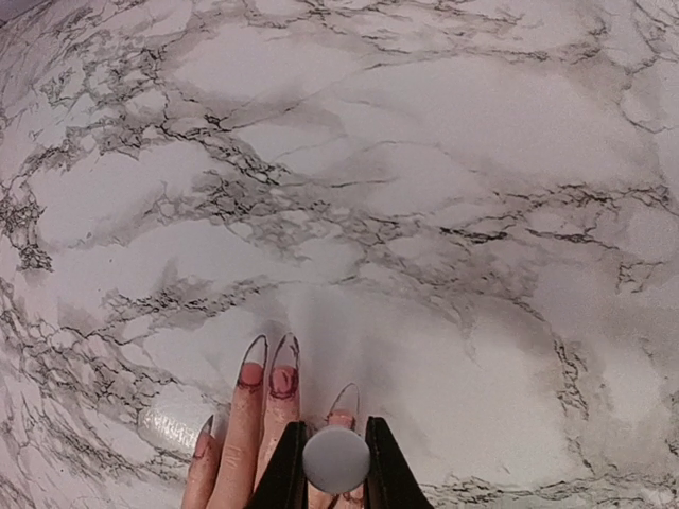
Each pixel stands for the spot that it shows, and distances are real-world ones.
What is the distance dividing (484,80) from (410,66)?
39mm

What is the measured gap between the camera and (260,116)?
191 mm

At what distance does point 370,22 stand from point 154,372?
23.9 cm

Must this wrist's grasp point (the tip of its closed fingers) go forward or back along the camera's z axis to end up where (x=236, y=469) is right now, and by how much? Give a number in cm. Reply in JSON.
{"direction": "forward", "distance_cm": 5.1}

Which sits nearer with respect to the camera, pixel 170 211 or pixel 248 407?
pixel 248 407

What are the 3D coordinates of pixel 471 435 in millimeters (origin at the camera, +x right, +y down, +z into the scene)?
(64, 83, 142)

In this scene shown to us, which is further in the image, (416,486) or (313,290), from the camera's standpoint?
(313,290)

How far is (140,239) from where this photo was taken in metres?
0.205

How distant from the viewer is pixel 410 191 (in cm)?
16.4

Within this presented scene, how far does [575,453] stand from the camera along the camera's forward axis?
126mm

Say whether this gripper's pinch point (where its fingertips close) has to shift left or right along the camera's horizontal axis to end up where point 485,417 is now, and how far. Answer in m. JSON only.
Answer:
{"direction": "right", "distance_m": 0.068}

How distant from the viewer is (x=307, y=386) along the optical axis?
16.6 centimetres

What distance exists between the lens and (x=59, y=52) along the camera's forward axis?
0.924ft

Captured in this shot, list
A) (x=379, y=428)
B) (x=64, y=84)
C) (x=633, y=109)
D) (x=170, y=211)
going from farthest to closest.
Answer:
(x=64, y=84)
(x=170, y=211)
(x=633, y=109)
(x=379, y=428)

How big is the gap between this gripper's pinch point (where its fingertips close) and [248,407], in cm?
7.3

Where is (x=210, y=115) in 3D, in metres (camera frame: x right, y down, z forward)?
(-0.072, -0.082, 0.201)

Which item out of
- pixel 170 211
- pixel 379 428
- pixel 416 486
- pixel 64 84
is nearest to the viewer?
pixel 416 486

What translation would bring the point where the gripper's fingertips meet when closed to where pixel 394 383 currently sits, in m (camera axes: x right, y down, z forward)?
(0.027, 0.007, 0.061)

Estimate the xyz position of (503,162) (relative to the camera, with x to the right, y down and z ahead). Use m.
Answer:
(0.080, -0.041, 0.153)

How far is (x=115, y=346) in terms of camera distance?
0.664 ft

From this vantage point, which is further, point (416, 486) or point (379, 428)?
point (379, 428)

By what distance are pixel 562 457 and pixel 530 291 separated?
0.083 metres

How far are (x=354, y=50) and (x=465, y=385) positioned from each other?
179 millimetres

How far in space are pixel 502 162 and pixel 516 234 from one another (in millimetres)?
34

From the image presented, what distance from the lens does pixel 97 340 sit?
20.8 centimetres

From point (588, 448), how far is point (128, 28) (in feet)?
1.411

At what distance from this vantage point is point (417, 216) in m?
0.161
